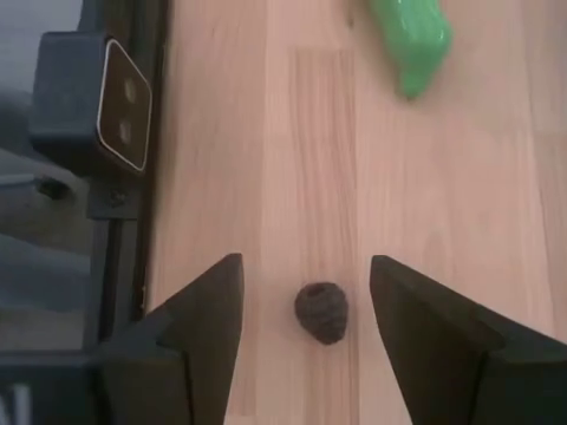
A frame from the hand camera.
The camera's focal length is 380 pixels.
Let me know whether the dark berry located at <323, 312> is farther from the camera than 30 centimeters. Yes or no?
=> no
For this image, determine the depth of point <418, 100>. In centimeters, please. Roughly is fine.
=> Maybe 20 centimeters.
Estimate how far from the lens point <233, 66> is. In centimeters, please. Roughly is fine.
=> Estimated at 20 centimeters.
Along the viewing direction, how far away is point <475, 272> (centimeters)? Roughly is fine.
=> The camera is 18 centimeters from point <475, 272>.
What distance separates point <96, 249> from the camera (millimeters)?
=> Point <96, 249> sits about 175 millimeters away.
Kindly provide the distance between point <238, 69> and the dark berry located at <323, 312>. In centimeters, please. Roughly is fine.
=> I get 13 centimeters.
